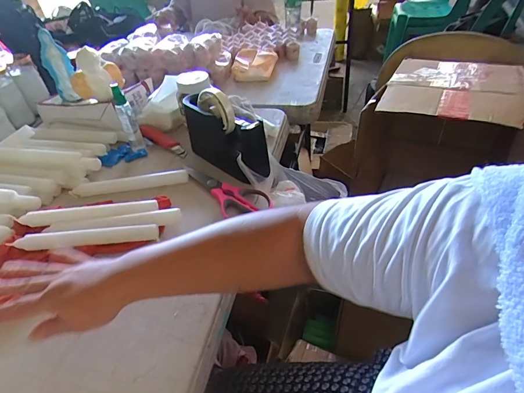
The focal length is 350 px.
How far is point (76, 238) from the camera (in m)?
0.48
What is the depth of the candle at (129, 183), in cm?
60.2
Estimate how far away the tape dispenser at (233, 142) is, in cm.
59.9
